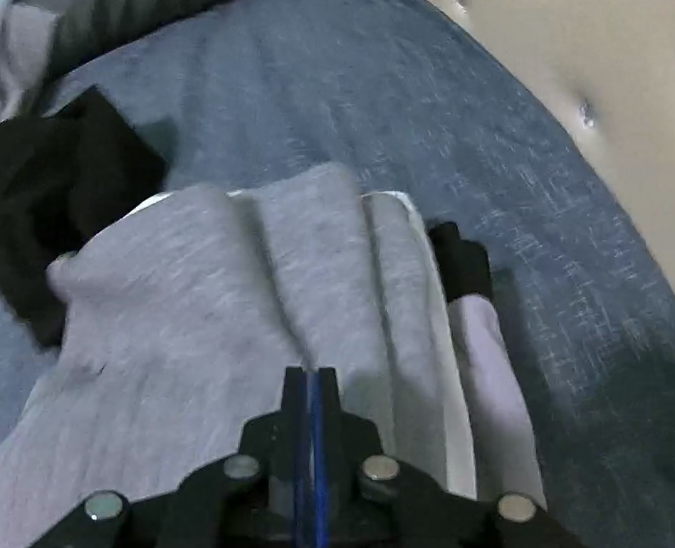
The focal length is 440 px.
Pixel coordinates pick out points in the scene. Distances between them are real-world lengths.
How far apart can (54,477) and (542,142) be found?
382 mm

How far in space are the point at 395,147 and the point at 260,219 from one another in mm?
196

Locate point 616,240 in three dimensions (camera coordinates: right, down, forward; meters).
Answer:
(0.192, -0.023, 0.256)

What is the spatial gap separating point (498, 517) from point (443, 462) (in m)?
0.074

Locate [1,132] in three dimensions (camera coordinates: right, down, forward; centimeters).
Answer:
(-40.1, -17.2, 39.2)

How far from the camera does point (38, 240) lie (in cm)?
32.0

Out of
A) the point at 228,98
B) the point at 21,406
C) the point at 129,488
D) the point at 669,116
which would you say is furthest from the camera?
the point at 228,98

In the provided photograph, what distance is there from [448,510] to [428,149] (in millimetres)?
319

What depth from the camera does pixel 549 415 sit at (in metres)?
0.222

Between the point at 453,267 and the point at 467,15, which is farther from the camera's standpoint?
the point at 467,15

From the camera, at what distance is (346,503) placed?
7.3cm

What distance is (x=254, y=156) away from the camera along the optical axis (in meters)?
0.409

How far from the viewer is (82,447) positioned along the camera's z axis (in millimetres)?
156

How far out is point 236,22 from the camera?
0.557 meters

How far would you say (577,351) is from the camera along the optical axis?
0.767ft

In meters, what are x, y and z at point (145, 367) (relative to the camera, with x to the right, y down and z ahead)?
(-0.083, 0.041, 0.175)

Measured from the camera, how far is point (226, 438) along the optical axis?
137 millimetres

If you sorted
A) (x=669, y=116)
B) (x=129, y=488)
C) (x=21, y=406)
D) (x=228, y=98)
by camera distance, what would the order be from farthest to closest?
(x=228, y=98) > (x=21, y=406) > (x=669, y=116) > (x=129, y=488)

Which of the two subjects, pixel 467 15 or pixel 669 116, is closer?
pixel 669 116

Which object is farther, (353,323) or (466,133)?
(466,133)

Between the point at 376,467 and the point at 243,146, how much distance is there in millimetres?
393

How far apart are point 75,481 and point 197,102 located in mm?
454

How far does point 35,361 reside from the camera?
35.9cm
